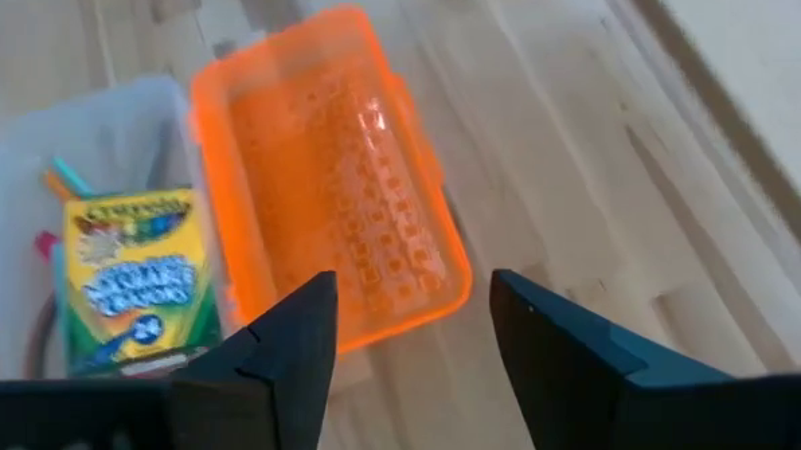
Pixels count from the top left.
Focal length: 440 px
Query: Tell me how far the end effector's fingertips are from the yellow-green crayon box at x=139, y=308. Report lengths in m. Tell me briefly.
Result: Roughly 0.187 meters.
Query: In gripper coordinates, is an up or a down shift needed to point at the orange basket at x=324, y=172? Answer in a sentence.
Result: Move down.
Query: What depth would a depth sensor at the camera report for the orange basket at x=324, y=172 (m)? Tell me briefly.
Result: Close to 0.313 meters.
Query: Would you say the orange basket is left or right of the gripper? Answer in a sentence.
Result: The answer is left.
